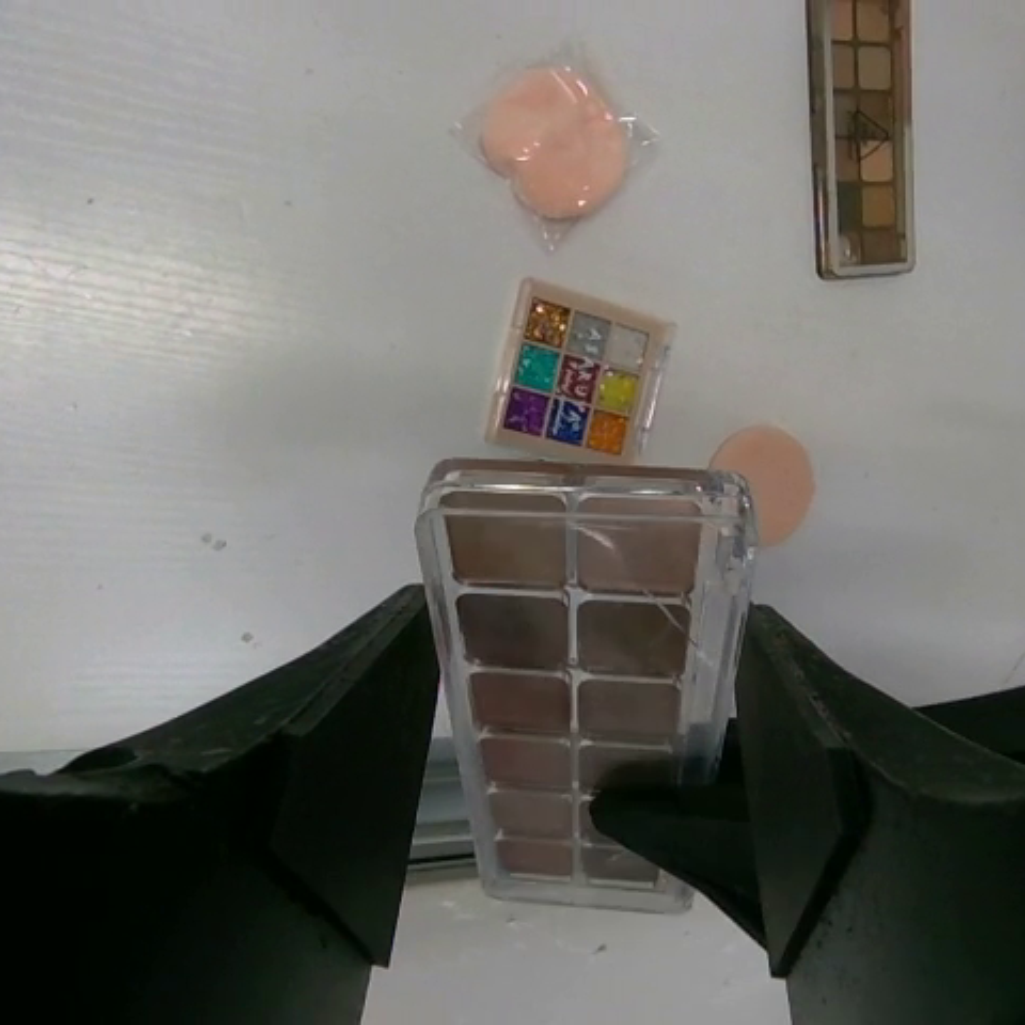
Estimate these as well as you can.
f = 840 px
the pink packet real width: 6.5cm
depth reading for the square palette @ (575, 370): 36.3cm
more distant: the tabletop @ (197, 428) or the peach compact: The peach compact
